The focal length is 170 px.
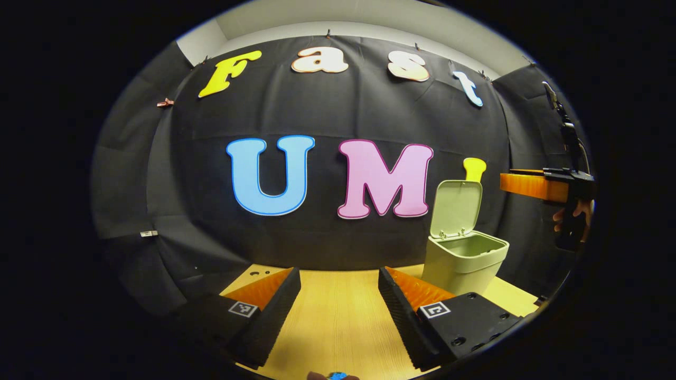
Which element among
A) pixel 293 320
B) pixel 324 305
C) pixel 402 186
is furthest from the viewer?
pixel 402 186

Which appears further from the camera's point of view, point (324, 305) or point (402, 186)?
point (402, 186)

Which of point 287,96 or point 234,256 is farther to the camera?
point 234,256

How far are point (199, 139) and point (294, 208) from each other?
21.62 inches

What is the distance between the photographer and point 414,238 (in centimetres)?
64.8

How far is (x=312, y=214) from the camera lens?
0.604 m

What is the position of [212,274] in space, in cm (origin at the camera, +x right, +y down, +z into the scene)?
(-61.8, 44.3, 56.6)

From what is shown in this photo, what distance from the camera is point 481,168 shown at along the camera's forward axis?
59.7 centimetres

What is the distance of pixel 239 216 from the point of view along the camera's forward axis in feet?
1.906

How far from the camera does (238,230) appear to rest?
600 mm

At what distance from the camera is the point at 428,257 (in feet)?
1.371

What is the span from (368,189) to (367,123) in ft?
0.896

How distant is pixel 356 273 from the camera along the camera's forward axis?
687 mm

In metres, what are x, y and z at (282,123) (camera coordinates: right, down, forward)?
(-0.198, -0.289, 0.527)

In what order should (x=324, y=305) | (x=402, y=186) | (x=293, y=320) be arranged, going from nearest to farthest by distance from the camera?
(x=293, y=320)
(x=324, y=305)
(x=402, y=186)

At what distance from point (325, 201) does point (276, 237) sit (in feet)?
0.872

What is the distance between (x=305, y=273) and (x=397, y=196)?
1.776 ft

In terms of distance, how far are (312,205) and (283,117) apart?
375 millimetres

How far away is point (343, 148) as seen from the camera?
55.8cm

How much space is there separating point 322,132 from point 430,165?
0.427 metres

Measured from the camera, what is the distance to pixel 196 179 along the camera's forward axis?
52.7 cm

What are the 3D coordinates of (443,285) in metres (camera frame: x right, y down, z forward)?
(0.263, 0.257, 0.306)
